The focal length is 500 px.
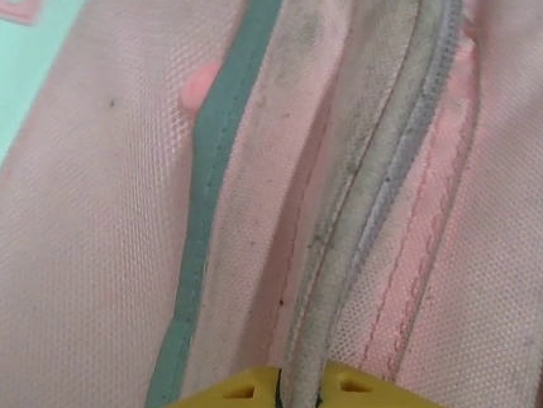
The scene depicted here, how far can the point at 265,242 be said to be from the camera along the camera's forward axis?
0.111 m

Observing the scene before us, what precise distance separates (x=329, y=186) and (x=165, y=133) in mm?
70

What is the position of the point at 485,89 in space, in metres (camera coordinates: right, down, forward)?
(0.048, -0.026, 0.109)

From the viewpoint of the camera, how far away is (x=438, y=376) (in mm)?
90

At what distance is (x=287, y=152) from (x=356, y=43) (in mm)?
28

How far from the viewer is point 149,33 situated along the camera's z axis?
158 millimetres

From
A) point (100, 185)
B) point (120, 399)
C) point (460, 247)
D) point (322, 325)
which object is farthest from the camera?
point (100, 185)

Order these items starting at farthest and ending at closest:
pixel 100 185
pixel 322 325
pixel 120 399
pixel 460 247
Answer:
pixel 100 185
pixel 120 399
pixel 460 247
pixel 322 325

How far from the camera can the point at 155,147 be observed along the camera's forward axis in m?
0.146

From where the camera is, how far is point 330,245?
82 millimetres

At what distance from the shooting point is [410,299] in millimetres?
96

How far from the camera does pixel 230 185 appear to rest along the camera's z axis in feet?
0.391

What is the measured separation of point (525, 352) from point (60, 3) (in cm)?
19.6

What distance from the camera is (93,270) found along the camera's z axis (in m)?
0.141

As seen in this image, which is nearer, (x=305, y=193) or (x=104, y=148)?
(x=305, y=193)

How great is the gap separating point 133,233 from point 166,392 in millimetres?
46

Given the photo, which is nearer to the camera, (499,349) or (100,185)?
(499,349)

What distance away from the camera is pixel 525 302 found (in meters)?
0.091

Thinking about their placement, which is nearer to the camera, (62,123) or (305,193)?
(305,193)

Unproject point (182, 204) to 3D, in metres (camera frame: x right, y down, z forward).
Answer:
(-0.024, 0.000, 0.138)

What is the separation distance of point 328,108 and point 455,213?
3.6cm

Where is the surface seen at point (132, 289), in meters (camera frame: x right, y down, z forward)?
(-0.038, 0.023, 0.135)
